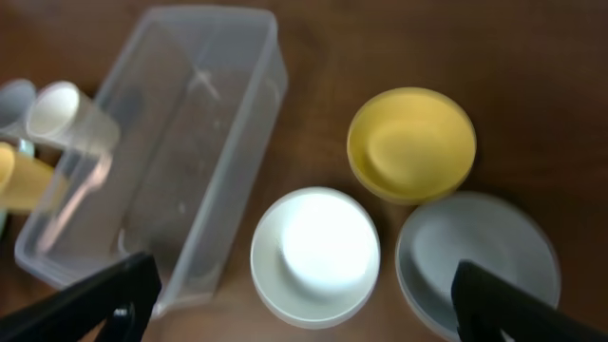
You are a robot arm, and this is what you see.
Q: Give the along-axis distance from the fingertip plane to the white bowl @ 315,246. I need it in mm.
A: About 193 millimeters, forward only.
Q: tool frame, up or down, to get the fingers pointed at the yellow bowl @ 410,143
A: You'd move down.
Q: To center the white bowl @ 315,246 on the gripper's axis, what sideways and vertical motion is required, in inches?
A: Shift 0.6 inches to the right and 5.5 inches down.
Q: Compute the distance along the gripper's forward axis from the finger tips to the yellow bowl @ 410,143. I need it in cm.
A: 25.3 centimeters from the fingertips.
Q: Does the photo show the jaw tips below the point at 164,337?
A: No.
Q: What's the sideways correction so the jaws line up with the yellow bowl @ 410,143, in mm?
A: Looks like 120 millimeters to the right.
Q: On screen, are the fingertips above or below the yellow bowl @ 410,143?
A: The fingertips appear below the yellow bowl @ 410,143 in the camera image.
